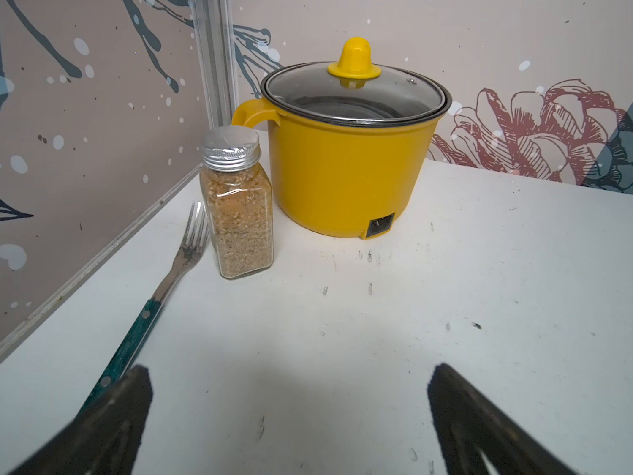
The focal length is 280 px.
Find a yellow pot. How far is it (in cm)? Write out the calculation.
Location: (346, 173)
Endpoints: (260, 89), (416, 181)
Span in the image = sqrt((416 - 260)**2 + (181 - 89)**2) = 181 px
Real span ~ 16.3 cm
Depth = focal length * real span / span in the image = 280 * 16.3 / 181 = 25.2 cm
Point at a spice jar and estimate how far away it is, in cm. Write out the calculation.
Location: (236, 214)
Endpoints: (223, 126), (253, 272)
Span in the image = sqrt((253 - 223)**2 + (272 - 126)**2) = 149 px
Real span ~ 11.8 cm
Depth = focal length * real span / span in the image = 280 * 11.8 / 149 = 22.2 cm
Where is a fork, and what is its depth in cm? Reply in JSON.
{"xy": [186, 249], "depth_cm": 27.4}
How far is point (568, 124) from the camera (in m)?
0.375
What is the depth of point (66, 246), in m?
0.298
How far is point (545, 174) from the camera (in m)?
0.412
